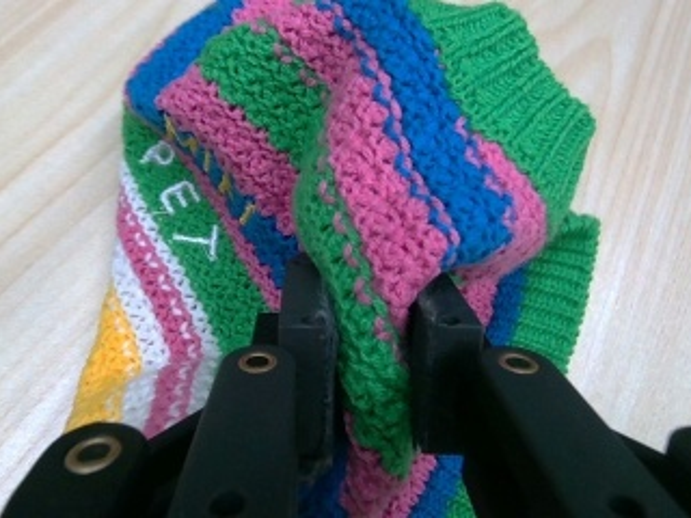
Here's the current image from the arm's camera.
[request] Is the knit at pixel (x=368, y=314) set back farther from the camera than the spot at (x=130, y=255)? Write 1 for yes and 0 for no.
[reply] 0
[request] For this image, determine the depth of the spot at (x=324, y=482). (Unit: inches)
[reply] 3.4 inches or so.
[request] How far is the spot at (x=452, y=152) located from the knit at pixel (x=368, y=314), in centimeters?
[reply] Estimated: 3.2 centimeters.
